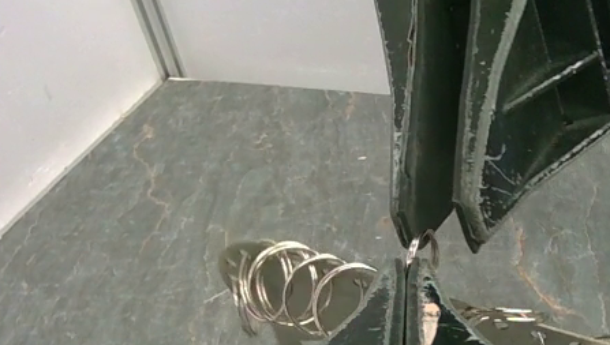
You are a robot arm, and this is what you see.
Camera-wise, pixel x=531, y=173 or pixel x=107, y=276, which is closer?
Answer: pixel x=531, y=173
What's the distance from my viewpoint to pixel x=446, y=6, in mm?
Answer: 174
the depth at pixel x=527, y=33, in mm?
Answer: 167
